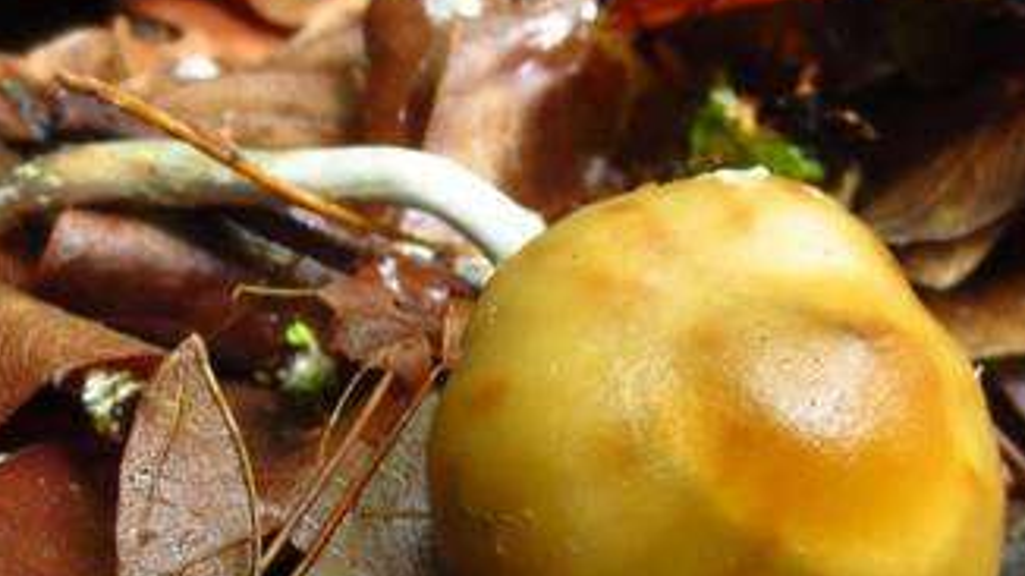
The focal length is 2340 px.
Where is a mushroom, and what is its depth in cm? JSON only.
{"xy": [693, 457], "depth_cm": 13.3}
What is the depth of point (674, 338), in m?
0.136
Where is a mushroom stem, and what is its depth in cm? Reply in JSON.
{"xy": [290, 165], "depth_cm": 16.8}
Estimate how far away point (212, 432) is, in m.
0.146
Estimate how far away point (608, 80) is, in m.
0.183
